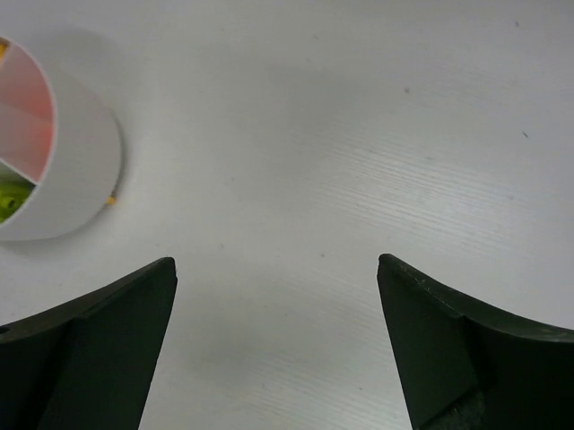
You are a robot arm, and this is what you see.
Work out how far the spot at pixel [243, 43] is from the camera's viewpoint. Give it in centimetres. Just the number.
Answer:
32.5
Work out how far the spot at pixel [417, 209] is from the camera's viewpoint. Give it in centimetres. Just the number.
Answer:
29.2
Assess if the spot at pixel [466, 323] is at a larger distance from the camera than the spot at pixel [132, 347]. Reply YES or NO.
Answer:
NO
Quick sanity check: the spot at pixel [357, 55] more than 50 centimetres out from the camera? Reply YES or NO.
Answer:
NO
